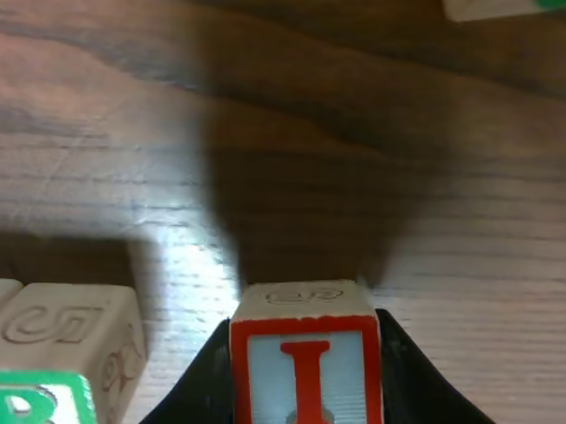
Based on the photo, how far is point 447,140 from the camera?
8.9cm

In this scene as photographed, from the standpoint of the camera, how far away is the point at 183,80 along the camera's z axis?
0.08 m

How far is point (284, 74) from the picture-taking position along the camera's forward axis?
83mm

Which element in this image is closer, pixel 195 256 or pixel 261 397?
pixel 261 397

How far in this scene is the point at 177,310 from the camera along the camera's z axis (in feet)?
0.35

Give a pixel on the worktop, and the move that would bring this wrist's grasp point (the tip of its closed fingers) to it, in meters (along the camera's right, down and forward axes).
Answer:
[452, 177], offset (0.039, -0.043, -0.002)

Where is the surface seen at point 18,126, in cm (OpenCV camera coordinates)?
(-6.0, -1.9, 8.8)

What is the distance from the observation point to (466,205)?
0.10 metres

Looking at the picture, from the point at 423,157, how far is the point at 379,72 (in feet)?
0.07

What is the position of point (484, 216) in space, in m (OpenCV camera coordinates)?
(0.052, 0.001, 0.097)

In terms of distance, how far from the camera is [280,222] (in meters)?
0.10

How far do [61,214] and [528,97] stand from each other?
0.378 ft

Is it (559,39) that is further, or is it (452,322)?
(452,322)

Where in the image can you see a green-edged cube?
(499,10)

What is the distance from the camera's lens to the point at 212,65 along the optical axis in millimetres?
83

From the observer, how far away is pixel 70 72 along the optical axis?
0.08 metres

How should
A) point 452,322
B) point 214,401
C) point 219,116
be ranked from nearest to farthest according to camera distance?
point 214,401
point 219,116
point 452,322

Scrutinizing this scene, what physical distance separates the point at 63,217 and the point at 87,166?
0.62 inches

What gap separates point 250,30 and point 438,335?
3.81 inches
